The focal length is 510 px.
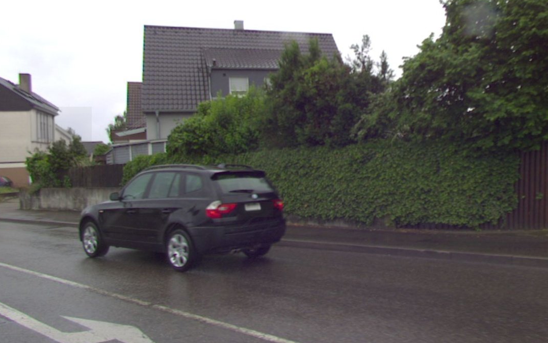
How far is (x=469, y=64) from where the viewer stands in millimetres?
9018

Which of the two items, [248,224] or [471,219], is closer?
[248,224]

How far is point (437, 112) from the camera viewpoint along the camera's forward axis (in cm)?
1005

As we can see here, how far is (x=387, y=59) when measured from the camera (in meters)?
11.8

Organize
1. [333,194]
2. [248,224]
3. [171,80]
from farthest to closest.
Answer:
1. [171,80]
2. [333,194]
3. [248,224]

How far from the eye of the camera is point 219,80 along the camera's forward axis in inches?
948

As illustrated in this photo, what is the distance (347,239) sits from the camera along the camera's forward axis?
11659 millimetres

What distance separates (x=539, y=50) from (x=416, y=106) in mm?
2689

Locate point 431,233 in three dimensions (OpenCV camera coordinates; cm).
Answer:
(328, 126, 1029)

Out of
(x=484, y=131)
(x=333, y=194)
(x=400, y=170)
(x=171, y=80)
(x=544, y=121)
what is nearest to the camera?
(x=544, y=121)

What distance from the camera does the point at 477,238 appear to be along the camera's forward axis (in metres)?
9.82

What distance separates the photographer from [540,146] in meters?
9.11

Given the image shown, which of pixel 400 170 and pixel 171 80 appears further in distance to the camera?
pixel 171 80

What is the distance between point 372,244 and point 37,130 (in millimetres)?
44617

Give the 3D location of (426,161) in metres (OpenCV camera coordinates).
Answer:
(3.23, -0.21, 10.39)

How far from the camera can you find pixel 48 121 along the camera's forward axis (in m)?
52.1

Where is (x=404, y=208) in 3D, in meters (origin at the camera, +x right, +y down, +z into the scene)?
(2.82, 0.77, 10.71)

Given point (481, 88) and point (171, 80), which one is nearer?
point (481, 88)

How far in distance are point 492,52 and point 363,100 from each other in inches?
125

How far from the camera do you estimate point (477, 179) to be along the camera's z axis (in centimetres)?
994

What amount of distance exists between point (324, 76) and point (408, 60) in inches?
86.7

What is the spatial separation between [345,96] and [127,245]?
5.46 m

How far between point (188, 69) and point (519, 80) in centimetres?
1846
